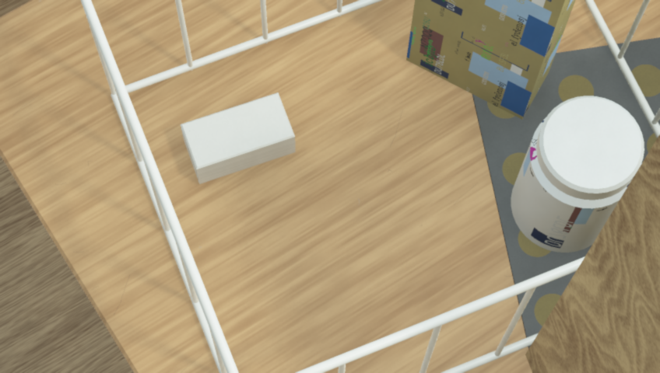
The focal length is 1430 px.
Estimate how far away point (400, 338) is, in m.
0.699
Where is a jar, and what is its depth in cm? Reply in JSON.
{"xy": [576, 172], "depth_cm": 78.7}
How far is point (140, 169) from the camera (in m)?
0.896
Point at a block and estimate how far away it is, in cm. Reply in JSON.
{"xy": [238, 137], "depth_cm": 87.9}
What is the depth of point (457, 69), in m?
0.901
